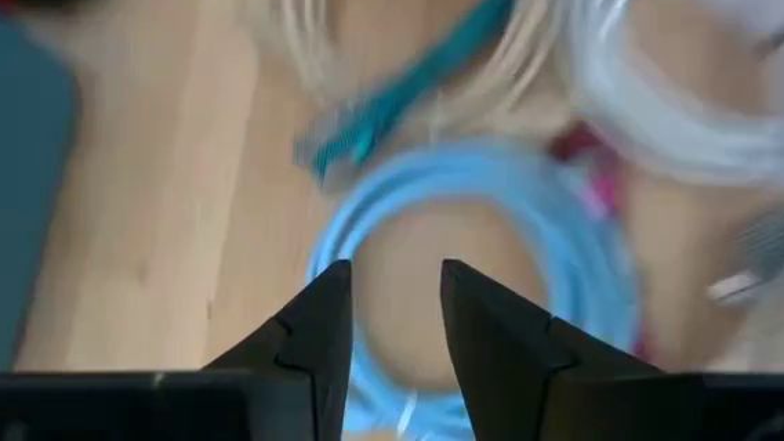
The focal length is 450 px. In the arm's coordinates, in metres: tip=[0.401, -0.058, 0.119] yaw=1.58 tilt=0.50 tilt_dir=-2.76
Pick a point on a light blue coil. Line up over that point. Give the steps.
Light blue coil: at (460, 220)
Spot straight below the gripper: (422, 261)
Offset right in the image: about 0.020 m
Offset up in the image: about 0.021 m
Image right, in the arm's axes = (cos(yaw), sin(yaw)) = (cos(1.58), sin(1.58)) = (-0.009, 1.000)
Image up, in the arm's axes = (-sin(yaw), cos(yaw)) = (-1.000, -0.009)
Move = offset right * image right + offset up * image up = 0.020 * (-0.009, 1.000) + 0.021 * (-1.000, -0.009) = (-0.021, 0.020) m
Goal = tip + move = (0.401, -0.058) + (-0.021, 0.020) = (0.380, -0.038) m
Distance to move = sqrt((-0.021)^2 + 0.020^2) = 0.029 m
Lined up to begin with (within 0.02 m)? 0.029 >= 0.02, so no
